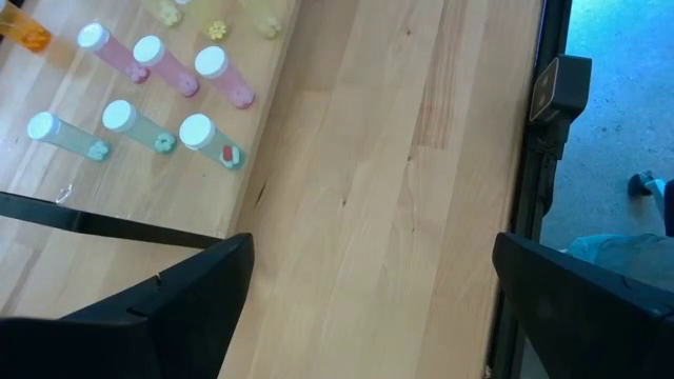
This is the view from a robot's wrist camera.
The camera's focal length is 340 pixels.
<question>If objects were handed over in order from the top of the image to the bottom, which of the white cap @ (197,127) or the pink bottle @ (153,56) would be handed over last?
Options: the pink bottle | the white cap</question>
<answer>the white cap</answer>
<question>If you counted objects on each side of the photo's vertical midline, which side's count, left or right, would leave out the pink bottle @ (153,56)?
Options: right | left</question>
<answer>right</answer>
